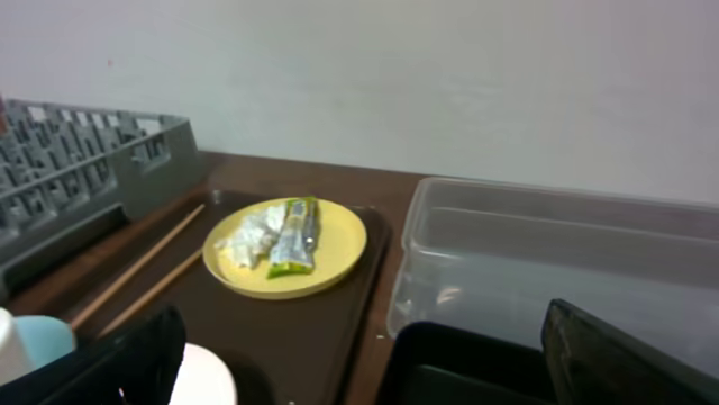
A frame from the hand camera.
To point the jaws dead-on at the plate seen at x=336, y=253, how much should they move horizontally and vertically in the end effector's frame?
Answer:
0.025 m left, 0.158 m down.
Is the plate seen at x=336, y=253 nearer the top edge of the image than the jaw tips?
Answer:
Yes.
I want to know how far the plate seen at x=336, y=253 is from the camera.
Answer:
0.419 m.
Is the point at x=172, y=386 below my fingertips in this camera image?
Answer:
Yes.
